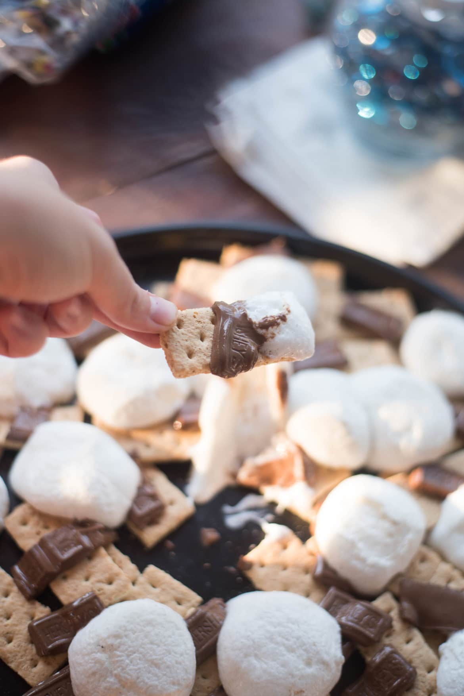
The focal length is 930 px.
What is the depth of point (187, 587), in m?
0.303
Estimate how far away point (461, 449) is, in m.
0.348
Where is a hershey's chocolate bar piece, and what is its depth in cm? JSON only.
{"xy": [58, 555], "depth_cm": 29.6}
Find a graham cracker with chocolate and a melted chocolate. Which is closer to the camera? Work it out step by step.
Graham cracker with chocolate: at (154, 442), depth ≈ 33.3 cm
Melted chocolate: at (234, 340), depth ≈ 27.2 cm
Compare the depths: 27.2 < 33.3
Closer: melted chocolate
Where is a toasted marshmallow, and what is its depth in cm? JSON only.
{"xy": [75, 473], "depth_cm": 30.6}
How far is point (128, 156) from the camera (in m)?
0.440
